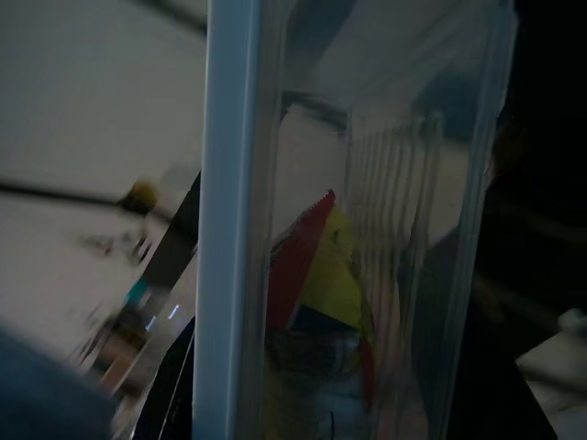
Point column 176, row 377 sits 3 inches from the camera.
The distance from point column 215, row 236 to point column 176, row 377 is 1 inch.
